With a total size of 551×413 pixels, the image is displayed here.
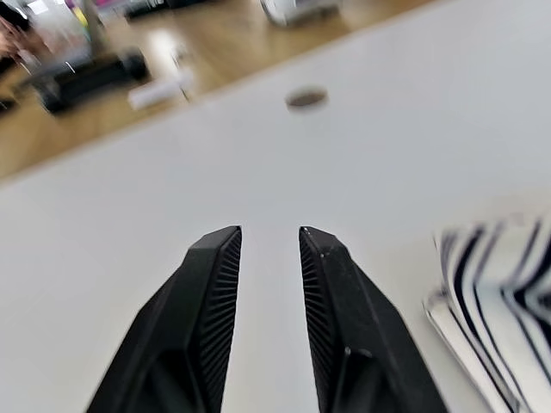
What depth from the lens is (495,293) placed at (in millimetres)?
134

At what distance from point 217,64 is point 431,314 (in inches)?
22.53

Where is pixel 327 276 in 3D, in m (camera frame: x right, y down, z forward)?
(0.012, 0.014, 0.065)

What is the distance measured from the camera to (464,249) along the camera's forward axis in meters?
0.153

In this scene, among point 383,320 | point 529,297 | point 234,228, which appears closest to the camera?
point 383,320

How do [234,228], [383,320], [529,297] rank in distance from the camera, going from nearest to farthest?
[383,320] → [234,228] → [529,297]

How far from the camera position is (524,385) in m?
0.109

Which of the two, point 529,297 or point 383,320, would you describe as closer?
point 383,320

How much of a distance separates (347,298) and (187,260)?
43mm

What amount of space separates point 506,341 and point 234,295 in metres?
0.132

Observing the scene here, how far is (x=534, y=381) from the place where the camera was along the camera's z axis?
0.109m

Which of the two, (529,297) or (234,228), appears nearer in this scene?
(234,228)

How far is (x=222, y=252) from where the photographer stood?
2.87 inches

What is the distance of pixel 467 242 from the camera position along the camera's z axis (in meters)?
0.156

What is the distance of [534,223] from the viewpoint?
152 mm

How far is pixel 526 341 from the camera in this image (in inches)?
4.68

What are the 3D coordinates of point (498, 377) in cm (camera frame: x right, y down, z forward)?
(9.7, 6.9, 11.4)

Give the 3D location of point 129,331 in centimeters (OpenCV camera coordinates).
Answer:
(-3.4, 2.5, 5.9)

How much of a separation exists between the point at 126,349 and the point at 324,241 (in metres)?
0.056

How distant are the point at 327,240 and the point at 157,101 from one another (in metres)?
0.493

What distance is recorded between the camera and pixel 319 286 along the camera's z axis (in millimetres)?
64

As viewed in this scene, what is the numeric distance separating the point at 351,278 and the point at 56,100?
694 millimetres
